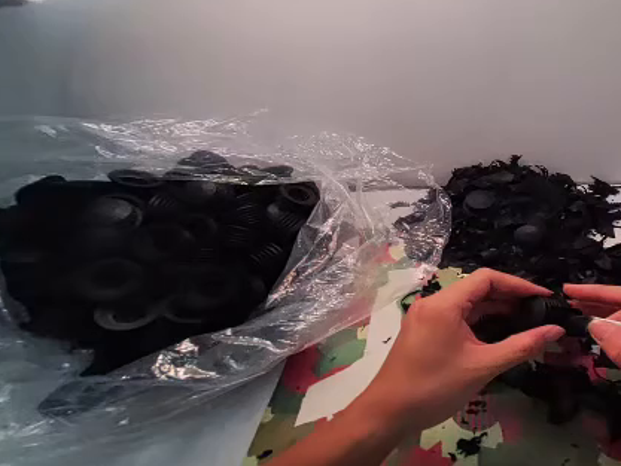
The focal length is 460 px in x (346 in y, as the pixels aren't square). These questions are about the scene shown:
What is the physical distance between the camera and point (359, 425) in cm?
28.4

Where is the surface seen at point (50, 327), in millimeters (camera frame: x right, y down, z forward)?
(-166, 81, 441)

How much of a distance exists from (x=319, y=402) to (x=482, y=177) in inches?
11.96

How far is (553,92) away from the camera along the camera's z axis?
1.650ft

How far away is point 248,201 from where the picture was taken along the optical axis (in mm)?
467

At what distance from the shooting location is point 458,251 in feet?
1.544

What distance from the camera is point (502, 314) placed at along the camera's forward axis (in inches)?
12.73

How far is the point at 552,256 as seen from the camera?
411mm

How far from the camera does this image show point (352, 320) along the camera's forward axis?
39.7cm

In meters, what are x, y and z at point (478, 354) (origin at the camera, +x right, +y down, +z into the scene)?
(0.094, 0.095, 0.272)

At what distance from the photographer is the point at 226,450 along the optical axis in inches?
16.09

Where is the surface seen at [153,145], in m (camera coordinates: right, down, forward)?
(-0.120, -0.098, 0.448)

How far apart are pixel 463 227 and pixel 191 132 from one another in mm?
281

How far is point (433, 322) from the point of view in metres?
0.285
